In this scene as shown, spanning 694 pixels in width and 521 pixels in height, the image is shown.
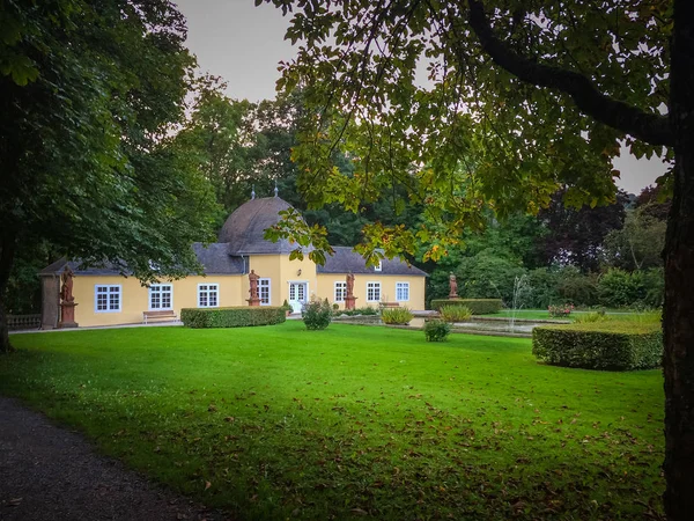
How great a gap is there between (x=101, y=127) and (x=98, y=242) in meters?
5.28

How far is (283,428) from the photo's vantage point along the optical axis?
6.44 m

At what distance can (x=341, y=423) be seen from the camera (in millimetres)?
6730

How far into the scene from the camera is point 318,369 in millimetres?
11164

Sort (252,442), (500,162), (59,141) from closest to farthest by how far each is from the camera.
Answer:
(500,162)
(252,442)
(59,141)

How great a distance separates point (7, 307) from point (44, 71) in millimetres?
25951

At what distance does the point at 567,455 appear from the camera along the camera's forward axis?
554cm

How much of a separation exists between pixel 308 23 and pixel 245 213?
100 ft

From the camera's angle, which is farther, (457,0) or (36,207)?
(36,207)

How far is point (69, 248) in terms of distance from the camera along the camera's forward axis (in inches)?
516

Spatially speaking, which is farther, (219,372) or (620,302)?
(620,302)

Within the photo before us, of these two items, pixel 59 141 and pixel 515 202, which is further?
pixel 59 141

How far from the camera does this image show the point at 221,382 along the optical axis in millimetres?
9695

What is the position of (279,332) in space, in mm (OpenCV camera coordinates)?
(-2687, 2871, 19891)

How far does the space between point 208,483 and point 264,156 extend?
135ft

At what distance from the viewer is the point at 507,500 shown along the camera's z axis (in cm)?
434

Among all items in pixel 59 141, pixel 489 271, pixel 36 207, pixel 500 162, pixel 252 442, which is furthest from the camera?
pixel 489 271

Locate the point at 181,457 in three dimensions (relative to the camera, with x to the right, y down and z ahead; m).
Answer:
(-1.78, 2.11, 5.36)

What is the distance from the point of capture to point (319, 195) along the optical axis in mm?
5328

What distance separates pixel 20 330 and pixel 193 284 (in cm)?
923

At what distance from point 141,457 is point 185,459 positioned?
0.50 m

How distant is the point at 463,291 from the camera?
3872 cm

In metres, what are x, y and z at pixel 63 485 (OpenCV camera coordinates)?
(-2.70, 2.14, 4.77)
